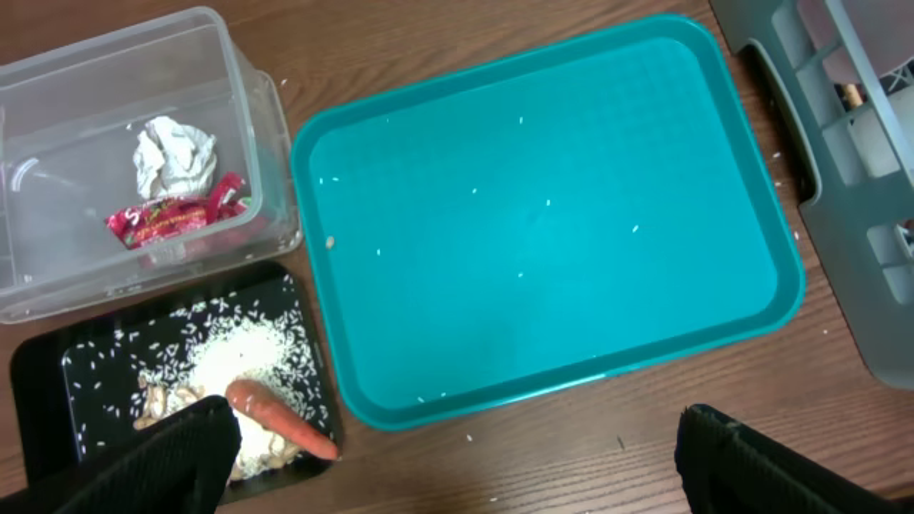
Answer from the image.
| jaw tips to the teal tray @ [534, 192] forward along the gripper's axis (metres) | 0.342 |
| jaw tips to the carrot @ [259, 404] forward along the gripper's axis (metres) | 0.225 |
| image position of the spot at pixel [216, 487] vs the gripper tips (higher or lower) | lower |
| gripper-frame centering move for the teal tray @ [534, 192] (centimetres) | 7.0 right, 6.2 down |
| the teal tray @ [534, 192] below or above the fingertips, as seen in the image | above |
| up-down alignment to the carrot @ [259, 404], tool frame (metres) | 0.211 down |
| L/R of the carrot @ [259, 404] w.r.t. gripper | left |
